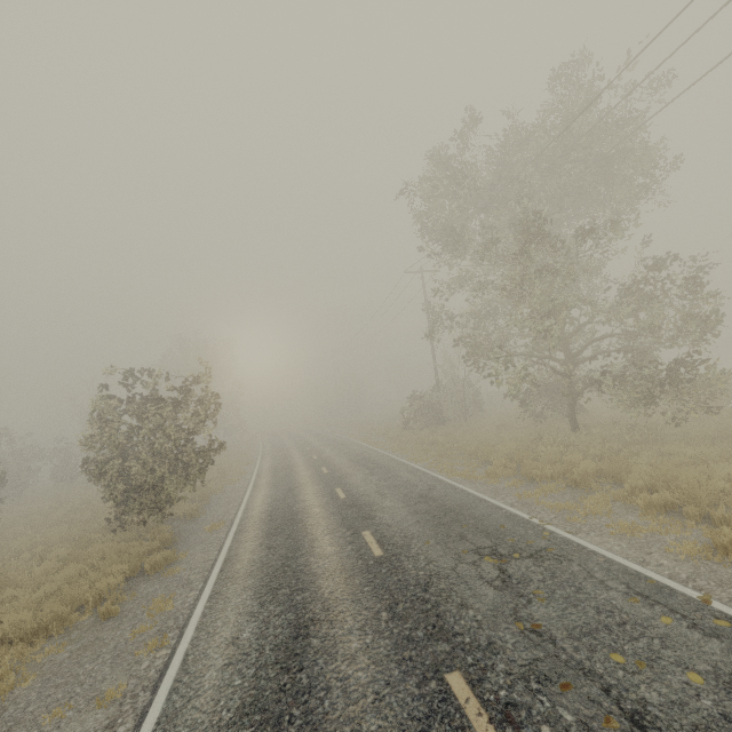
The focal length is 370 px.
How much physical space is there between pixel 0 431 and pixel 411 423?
3106cm

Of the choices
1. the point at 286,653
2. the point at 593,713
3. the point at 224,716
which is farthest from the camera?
the point at 286,653

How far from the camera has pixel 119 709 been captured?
199 inches

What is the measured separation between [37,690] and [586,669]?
26.4 ft

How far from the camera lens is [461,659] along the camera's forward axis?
4477 mm

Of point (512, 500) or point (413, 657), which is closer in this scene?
point (413, 657)

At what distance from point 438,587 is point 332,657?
6.75 ft

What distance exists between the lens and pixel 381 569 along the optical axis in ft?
23.2

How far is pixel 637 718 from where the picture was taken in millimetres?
3402

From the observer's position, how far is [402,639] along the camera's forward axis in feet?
16.4

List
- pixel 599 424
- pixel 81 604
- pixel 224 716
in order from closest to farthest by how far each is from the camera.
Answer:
pixel 224 716 < pixel 81 604 < pixel 599 424

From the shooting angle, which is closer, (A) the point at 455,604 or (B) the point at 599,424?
(A) the point at 455,604

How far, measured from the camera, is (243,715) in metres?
4.31

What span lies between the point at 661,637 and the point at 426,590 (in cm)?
310

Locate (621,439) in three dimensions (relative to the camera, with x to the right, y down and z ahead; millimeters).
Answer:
(9920, 2863, 14203)

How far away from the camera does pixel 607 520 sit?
800 centimetres

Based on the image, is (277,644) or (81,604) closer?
(277,644)

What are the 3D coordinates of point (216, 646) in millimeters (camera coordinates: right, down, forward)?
(-2347, 4414, 5754)

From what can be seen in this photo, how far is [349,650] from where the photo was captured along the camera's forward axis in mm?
5012

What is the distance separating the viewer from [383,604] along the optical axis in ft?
19.4

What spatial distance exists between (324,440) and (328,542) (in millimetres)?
22448

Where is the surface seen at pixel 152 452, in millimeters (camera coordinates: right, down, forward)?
(-7076, 2864, 12141)

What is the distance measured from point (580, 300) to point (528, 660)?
38.3 ft
